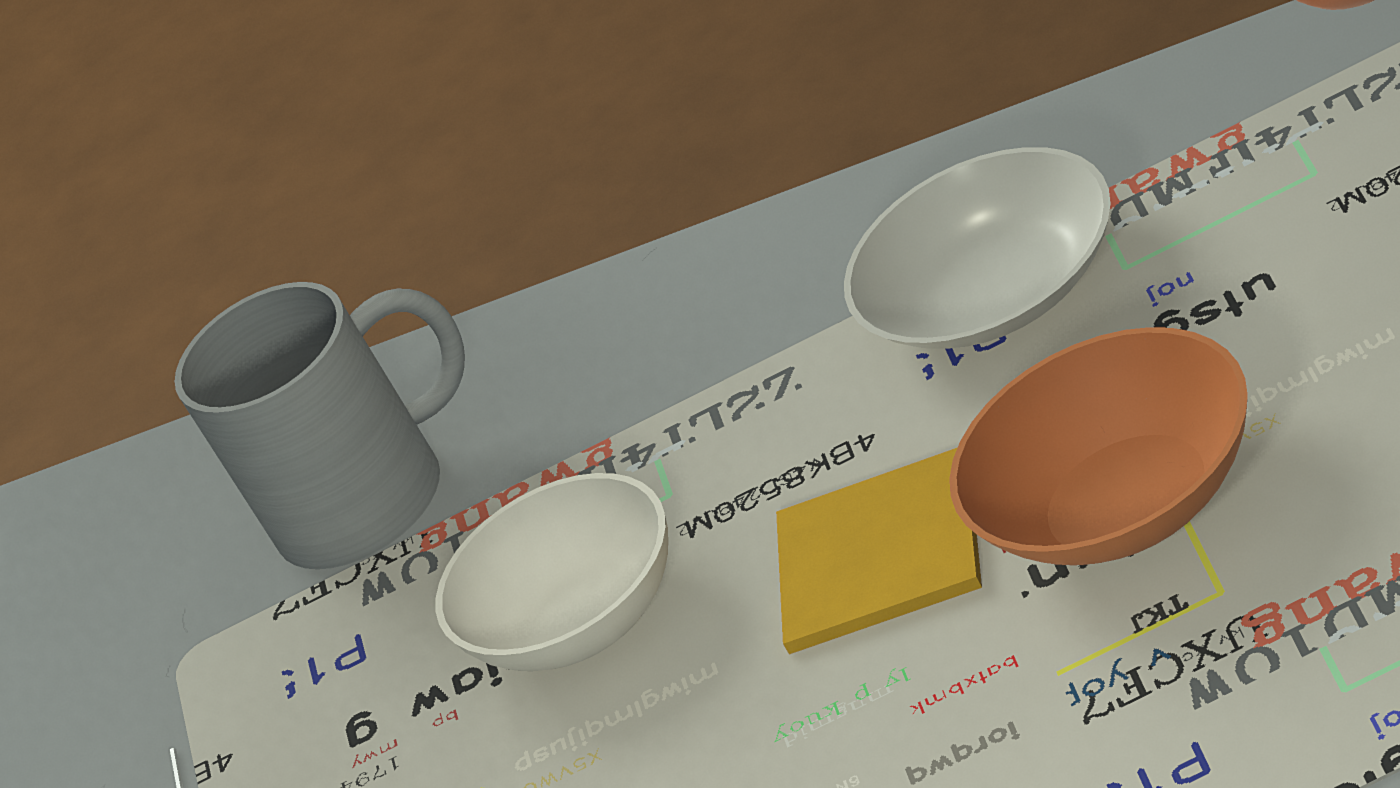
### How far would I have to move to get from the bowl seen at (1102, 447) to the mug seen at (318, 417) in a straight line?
1.1 feet

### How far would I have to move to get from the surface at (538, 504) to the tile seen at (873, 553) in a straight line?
0.5 feet

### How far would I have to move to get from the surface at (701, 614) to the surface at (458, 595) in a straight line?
0.3 feet

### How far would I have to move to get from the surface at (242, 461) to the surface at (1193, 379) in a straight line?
1.4 feet

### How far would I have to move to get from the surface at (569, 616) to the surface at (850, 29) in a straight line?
5.2 feet

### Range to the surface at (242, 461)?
7.1 feet

